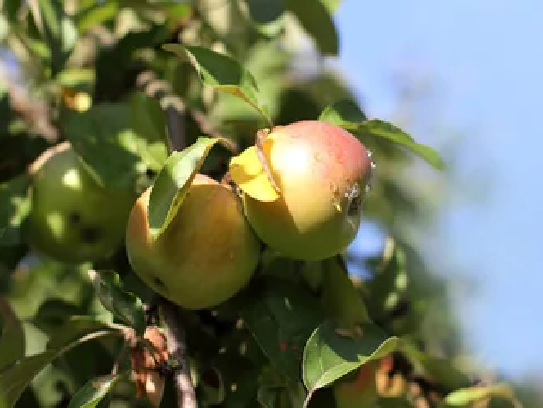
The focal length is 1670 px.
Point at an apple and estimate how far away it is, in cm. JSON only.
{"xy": [195, 246], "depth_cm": 85.3}
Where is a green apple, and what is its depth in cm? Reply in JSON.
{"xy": [311, 190], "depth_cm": 83.6}
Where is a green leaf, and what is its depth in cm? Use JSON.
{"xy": [376, 130], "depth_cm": 88.5}
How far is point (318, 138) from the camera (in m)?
0.850
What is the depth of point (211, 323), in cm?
94.5
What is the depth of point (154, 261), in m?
0.854
